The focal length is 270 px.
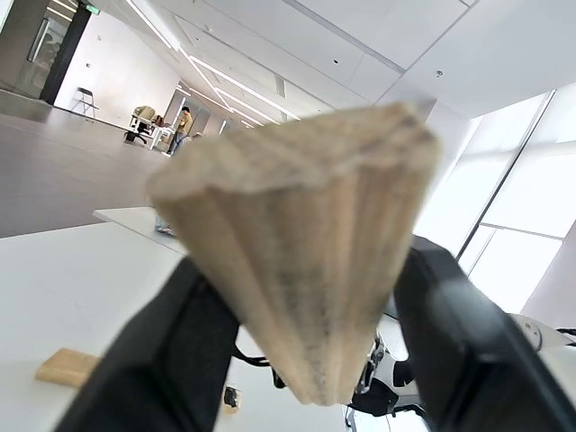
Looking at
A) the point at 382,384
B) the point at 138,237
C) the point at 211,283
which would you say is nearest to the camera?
the point at 211,283

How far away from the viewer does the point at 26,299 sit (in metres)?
0.392

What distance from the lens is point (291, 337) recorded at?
80mm

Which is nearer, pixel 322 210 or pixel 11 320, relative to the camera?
pixel 322 210

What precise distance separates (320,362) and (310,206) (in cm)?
6.6

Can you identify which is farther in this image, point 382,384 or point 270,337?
point 382,384

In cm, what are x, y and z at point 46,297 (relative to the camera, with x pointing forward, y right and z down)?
(41.4, -39.1, 10.4)

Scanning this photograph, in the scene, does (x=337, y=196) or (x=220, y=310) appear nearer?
(x=337, y=196)

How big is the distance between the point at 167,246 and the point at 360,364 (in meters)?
0.796

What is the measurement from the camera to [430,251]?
2.75 inches

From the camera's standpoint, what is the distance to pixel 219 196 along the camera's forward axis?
47 mm

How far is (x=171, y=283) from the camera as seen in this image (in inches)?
2.50

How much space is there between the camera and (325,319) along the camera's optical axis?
72mm

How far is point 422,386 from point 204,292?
57 mm

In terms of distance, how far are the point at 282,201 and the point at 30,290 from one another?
0.557 metres

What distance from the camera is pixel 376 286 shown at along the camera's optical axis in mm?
66

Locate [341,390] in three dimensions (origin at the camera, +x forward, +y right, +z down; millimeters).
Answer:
(117, 17, 69)

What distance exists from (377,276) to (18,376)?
16.94 inches

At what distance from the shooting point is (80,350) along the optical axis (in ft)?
1.172

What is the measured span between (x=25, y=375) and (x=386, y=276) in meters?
0.432

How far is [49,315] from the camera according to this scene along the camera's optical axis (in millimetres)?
389

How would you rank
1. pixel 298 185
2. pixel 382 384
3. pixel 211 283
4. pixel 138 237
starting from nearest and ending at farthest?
pixel 298 185
pixel 211 283
pixel 382 384
pixel 138 237

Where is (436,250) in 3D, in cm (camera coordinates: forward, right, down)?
(7.0, 3.5, 0.5)
